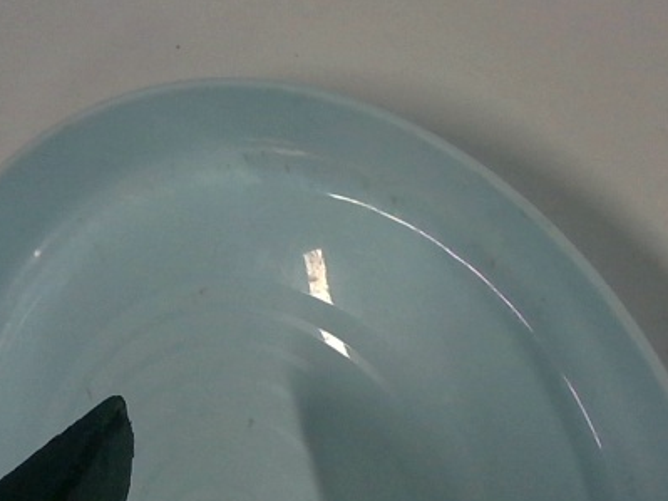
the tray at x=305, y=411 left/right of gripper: left
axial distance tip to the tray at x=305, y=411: 2.0cm
